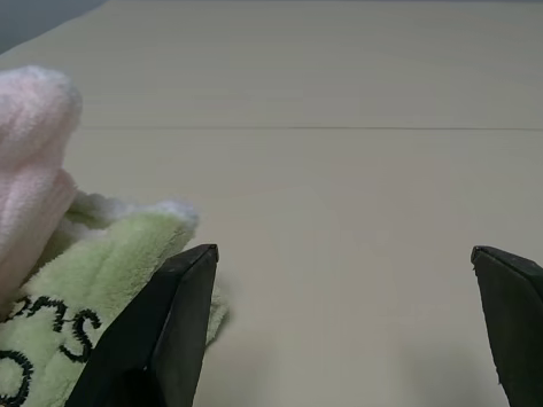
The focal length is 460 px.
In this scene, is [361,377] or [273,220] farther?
[273,220]

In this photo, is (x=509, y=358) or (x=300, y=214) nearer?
(x=509, y=358)

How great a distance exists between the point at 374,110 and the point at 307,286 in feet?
0.733

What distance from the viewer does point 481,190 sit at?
0.261 metres

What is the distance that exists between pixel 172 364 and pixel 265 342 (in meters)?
0.089

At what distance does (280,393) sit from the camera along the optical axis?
152 millimetres

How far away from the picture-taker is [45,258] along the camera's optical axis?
14.3 centimetres

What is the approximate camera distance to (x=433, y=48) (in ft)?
1.782

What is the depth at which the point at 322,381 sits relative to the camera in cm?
15.5

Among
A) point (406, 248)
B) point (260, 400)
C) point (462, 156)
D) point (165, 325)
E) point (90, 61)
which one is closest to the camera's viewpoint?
point (165, 325)

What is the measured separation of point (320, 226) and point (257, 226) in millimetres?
33

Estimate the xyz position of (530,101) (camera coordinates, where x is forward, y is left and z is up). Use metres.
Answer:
(0.388, -0.231, 0.091)

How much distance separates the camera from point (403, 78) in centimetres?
44.8

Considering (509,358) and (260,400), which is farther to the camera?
(260,400)

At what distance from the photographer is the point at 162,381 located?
0.080 metres

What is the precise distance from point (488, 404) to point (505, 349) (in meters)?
0.063

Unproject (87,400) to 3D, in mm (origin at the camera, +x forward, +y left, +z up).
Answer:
(70, 28, -30)

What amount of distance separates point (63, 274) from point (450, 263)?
161mm

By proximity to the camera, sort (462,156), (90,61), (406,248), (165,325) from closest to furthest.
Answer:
(165,325)
(406,248)
(462,156)
(90,61)

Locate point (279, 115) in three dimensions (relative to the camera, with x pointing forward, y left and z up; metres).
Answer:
(0.370, -0.007, 0.071)

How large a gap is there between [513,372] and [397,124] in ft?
0.919

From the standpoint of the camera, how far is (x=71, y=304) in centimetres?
12.9

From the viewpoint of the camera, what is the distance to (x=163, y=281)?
0.321 feet
